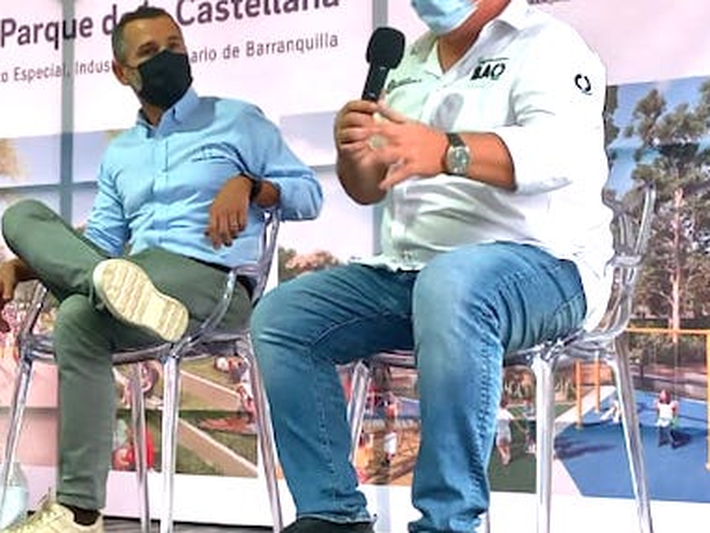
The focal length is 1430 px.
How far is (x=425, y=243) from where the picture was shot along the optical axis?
266cm

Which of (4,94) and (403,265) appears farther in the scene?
(4,94)

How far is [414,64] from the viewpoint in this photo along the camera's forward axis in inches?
112

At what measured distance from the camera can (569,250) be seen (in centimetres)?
260

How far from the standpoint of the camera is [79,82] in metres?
4.45

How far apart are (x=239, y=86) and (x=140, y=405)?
111cm

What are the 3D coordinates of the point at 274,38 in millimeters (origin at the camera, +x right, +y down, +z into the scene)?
(-237, -661, 4134)

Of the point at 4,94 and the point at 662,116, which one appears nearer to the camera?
the point at 662,116

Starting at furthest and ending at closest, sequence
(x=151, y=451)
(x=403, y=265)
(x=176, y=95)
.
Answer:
(x=151, y=451) > (x=176, y=95) > (x=403, y=265)

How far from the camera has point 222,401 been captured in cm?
417

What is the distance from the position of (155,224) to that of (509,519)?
4.02 ft

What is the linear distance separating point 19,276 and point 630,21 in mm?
1660

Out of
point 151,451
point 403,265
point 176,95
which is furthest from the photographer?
point 151,451

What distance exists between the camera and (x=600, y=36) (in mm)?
3744

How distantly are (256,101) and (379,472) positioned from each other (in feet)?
3.71

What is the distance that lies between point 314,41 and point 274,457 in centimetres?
127

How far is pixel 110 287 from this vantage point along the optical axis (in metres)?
2.77

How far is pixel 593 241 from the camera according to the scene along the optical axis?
2.68 m

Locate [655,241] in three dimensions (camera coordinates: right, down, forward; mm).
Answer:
(726, -62, 3647)

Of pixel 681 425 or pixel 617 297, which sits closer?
pixel 617 297

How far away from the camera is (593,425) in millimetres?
3685

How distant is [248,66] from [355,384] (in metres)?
1.39

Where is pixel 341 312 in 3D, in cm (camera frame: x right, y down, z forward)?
(-3, 8, 265)
